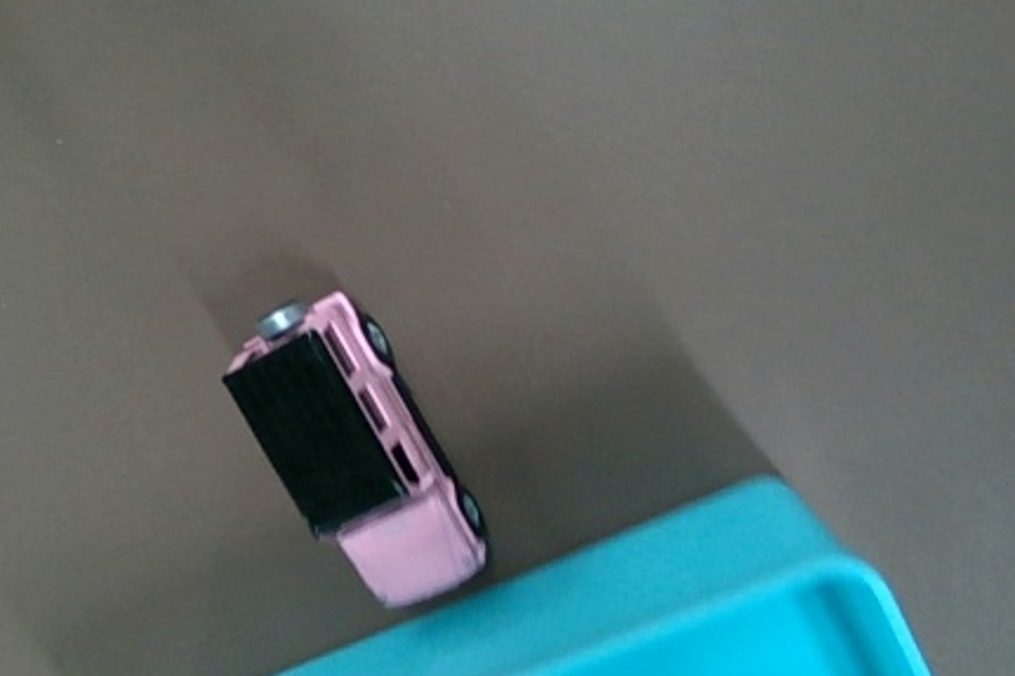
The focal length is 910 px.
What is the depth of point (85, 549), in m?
0.417
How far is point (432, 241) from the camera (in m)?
0.357
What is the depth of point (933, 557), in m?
0.352
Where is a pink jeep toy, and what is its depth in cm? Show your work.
Pixel: (316, 385)
Edge pixels: (276, 309), (440, 593)
Apparent size = √((440 − 276)² + (593 − 309)²) = 328 px
Physical size ≈ 13.0 cm
Distance = focal length × physical size / apparent size = 910 × 13.0 / 328 = 36.1 cm
